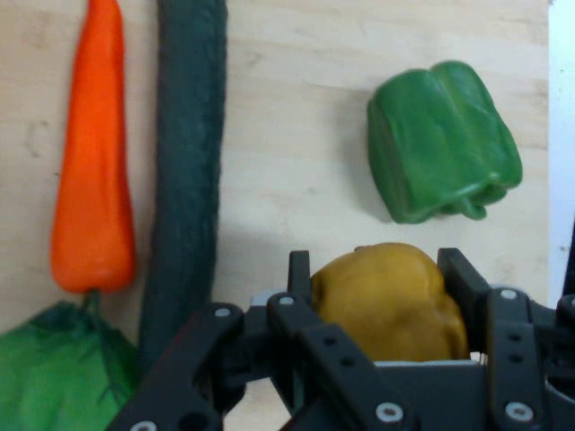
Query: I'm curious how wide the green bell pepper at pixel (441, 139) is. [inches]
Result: About 3.0 inches.
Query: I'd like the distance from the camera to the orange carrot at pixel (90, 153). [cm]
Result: About 28.1 centimetres.
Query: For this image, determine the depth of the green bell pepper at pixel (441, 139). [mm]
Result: About 277 millimetres.
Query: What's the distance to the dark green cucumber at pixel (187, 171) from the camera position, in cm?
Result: About 27.7 centimetres.
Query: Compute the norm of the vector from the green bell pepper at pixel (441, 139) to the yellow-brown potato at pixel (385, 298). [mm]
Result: About 137 millimetres.
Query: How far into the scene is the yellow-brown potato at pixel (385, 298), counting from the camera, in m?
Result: About 0.166 metres.
